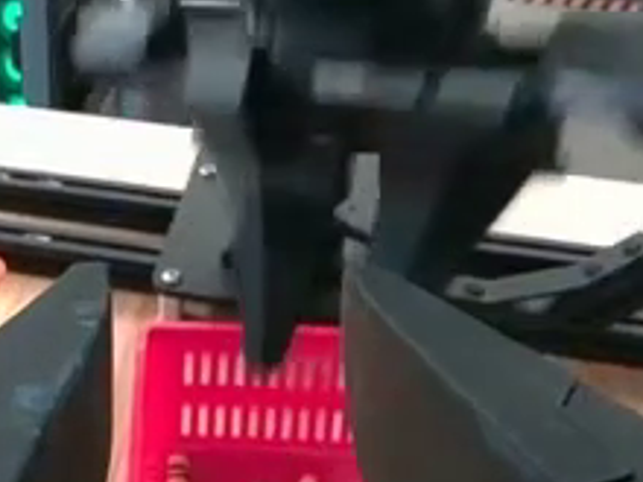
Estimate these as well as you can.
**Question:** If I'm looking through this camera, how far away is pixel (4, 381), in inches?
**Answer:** 2.8

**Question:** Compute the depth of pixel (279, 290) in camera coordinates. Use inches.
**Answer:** 10.4

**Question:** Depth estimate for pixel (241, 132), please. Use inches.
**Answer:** 9.8

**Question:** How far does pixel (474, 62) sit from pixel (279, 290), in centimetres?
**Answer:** 8.2

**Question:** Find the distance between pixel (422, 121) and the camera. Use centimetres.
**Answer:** 22.6

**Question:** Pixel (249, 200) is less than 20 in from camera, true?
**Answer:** Yep.

